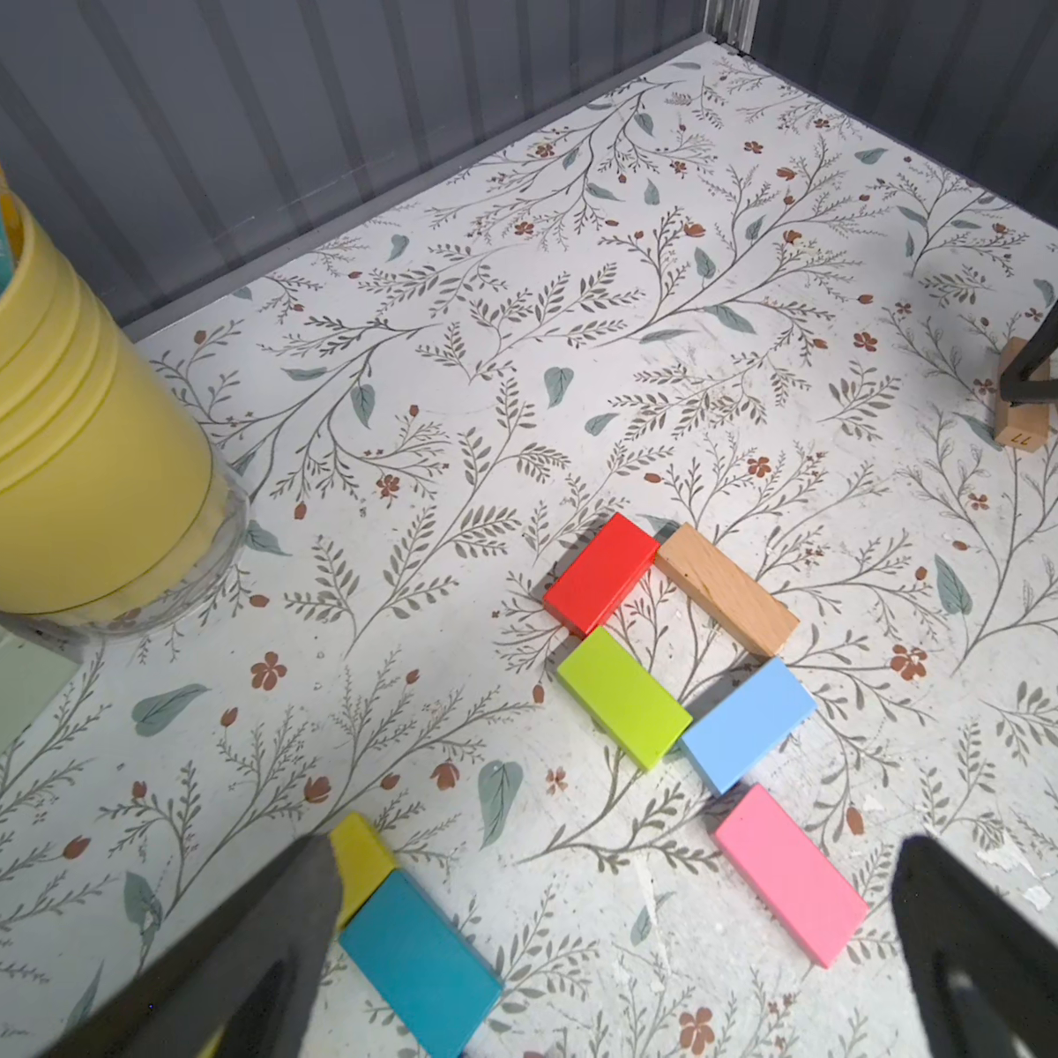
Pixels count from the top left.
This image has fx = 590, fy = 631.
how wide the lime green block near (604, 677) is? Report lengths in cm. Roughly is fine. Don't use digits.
Three centimetres.
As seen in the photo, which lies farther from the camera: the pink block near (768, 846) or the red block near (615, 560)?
The red block.
